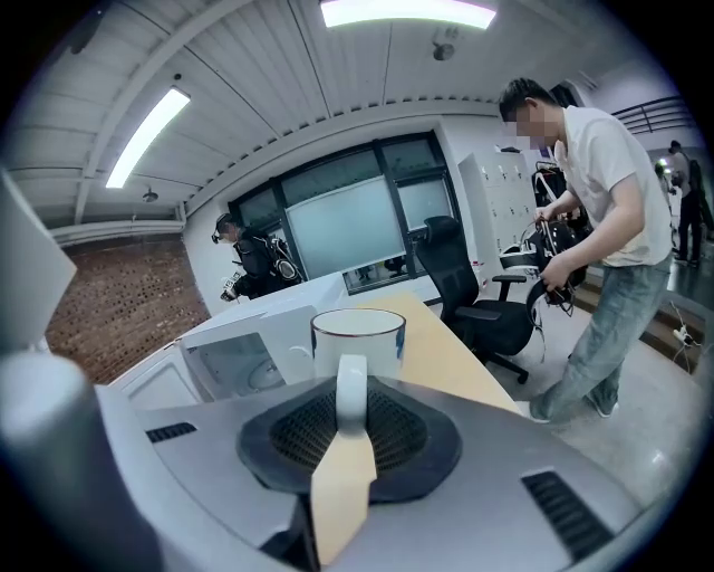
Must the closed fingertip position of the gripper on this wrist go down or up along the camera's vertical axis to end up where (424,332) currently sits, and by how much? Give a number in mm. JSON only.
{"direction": "down", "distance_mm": 83}

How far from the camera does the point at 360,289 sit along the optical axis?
8.091 ft

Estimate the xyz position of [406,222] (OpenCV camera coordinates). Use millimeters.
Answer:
(724, -962, 2248)

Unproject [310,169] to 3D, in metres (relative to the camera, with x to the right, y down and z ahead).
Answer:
(-0.670, -1.795, 2.132)

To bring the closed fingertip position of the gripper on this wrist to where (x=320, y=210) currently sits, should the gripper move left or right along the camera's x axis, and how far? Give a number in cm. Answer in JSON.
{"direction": "left", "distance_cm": 50.7}

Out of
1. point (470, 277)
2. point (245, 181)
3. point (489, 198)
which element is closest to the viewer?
point (470, 277)

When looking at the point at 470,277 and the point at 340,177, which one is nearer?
the point at 470,277

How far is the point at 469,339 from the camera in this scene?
0.74m

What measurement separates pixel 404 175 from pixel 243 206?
100.07 inches

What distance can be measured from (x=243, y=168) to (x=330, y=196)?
4.303ft

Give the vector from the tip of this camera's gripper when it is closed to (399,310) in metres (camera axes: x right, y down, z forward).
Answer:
(0.202, 0.035, 0.619)

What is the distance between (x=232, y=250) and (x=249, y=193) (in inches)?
37.41

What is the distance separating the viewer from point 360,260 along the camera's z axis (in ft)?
8.08

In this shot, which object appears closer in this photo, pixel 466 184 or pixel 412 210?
pixel 466 184

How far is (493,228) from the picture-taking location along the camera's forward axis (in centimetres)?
153.4

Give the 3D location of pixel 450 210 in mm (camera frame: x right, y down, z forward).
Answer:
(1398, -1183, 2165)

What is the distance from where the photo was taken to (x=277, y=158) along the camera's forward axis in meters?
1.78

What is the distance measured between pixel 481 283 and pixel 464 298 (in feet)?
4.49

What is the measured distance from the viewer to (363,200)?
7.322 ft

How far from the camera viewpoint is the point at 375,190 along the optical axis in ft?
7.17

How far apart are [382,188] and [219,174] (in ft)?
7.92

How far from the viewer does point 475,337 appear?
730 mm

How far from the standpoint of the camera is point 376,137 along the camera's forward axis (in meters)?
1.88

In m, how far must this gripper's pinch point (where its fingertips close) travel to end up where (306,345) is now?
0.15

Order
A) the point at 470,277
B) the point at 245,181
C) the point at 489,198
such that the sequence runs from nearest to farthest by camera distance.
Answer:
the point at 470,277, the point at 489,198, the point at 245,181

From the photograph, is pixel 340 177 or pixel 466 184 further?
pixel 340 177

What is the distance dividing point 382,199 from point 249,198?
2.08 m
